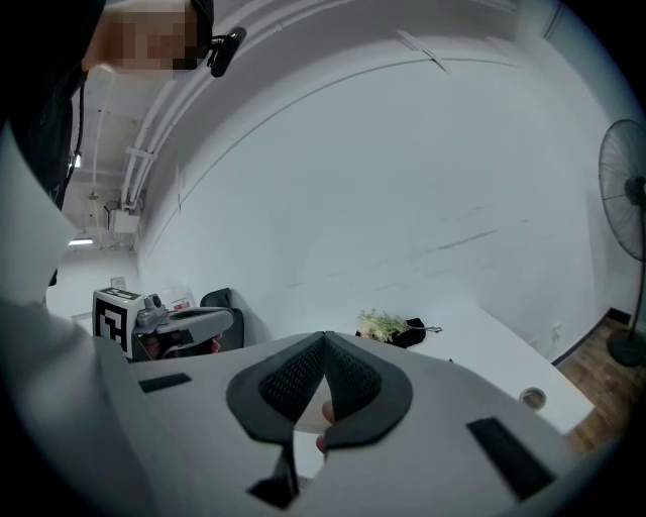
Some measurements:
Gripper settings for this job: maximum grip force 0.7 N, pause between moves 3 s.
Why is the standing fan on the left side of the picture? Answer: It's on the right side.
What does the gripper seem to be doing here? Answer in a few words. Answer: Possibly handling flowers at a table
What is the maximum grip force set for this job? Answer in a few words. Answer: 0.7 N
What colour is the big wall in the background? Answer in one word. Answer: White
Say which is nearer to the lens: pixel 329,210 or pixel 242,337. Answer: Pixel 329,210.
